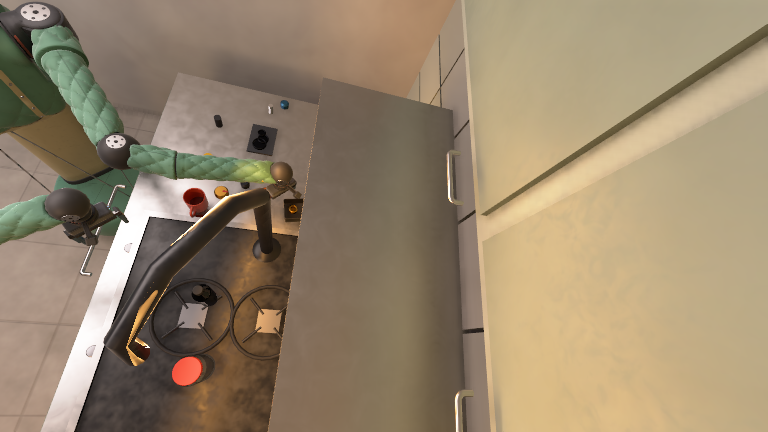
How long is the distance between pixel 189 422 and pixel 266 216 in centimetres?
80.3

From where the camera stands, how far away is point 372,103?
987 millimetres

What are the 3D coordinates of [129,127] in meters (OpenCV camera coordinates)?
(-1.838, -0.639, 2.377)

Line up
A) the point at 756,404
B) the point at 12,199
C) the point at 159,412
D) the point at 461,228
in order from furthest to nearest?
the point at 12,199
the point at 159,412
the point at 461,228
the point at 756,404

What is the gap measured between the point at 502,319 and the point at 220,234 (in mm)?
1245

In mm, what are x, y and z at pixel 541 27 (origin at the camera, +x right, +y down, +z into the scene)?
(286, -343, 598)

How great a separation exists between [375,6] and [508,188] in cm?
142.5

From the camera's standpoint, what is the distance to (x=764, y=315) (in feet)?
0.867

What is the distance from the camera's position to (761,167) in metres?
0.280

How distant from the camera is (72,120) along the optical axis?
1622 mm

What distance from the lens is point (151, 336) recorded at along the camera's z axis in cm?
121.0

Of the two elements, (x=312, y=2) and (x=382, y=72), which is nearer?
(x=312, y=2)

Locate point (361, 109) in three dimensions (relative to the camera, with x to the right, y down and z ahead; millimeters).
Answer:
(-66, -313, 967)

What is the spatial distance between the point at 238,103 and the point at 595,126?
1684 millimetres

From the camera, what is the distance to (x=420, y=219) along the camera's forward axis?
889 mm

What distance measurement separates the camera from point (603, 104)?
1.455ft

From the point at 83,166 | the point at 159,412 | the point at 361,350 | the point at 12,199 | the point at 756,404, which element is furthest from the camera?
the point at 12,199

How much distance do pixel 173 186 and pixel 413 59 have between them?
1.416 meters

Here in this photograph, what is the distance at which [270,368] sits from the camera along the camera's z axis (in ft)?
4.240

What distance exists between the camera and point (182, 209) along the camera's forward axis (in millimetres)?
1431

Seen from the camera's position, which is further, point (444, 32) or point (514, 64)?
point (444, 32)

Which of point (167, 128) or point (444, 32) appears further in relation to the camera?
point (167, 128)

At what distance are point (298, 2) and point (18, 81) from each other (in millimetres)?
1133
